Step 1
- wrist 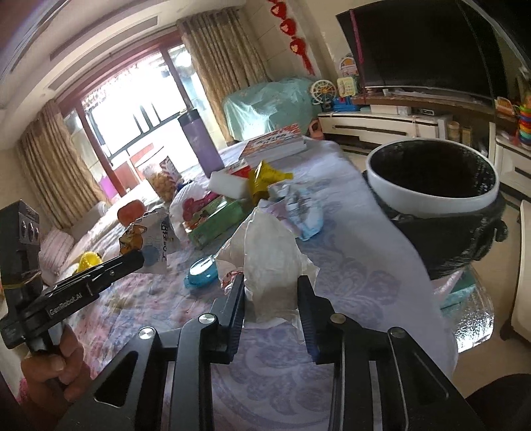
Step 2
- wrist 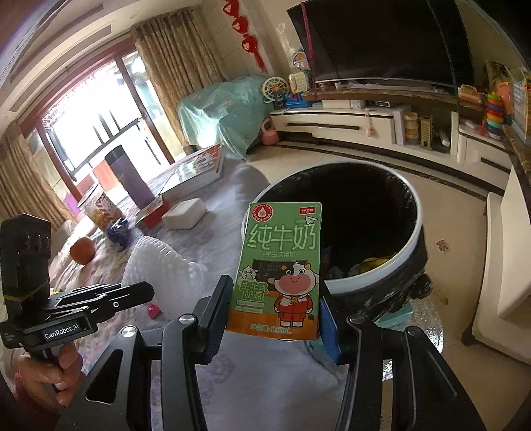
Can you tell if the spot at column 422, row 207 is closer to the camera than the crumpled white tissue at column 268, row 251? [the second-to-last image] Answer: Nope
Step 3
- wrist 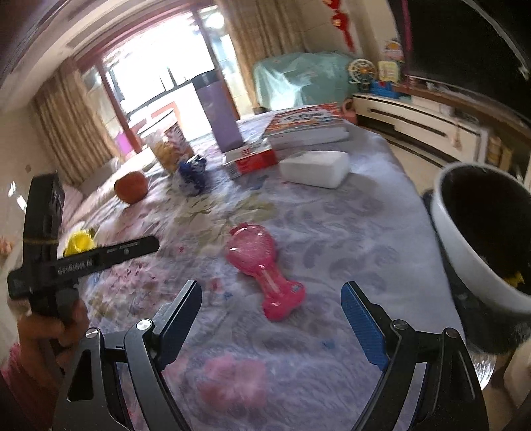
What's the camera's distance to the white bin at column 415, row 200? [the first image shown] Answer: 16.1cm
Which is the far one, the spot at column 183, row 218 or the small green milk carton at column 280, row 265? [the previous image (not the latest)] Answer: The spot at column 183, row 218
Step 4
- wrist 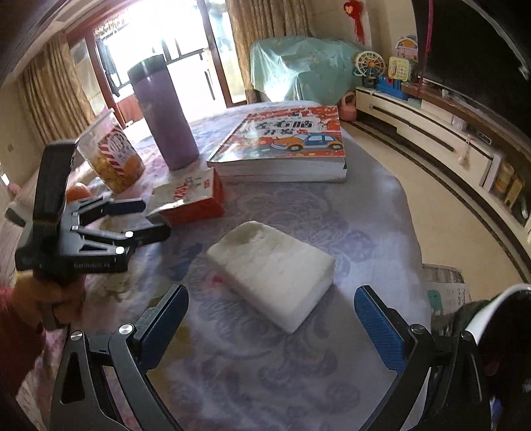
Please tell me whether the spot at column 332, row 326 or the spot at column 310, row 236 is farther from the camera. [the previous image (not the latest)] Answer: The spot at column 310, row 236
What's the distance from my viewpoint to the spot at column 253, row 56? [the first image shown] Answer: 195.4cm
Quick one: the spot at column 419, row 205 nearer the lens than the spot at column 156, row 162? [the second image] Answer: Yep
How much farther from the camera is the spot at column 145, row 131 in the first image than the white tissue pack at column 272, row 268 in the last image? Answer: 267.0cm
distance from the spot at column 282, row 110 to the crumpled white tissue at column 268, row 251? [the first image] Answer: 183.1cm
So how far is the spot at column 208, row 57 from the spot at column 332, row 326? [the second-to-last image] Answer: 269.6cm
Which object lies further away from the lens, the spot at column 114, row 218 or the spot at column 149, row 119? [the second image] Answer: The spot at column 149, row 119
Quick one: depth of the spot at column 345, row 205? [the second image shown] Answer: 28.6cm
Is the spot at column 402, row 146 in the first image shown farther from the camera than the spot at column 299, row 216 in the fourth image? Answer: Yep
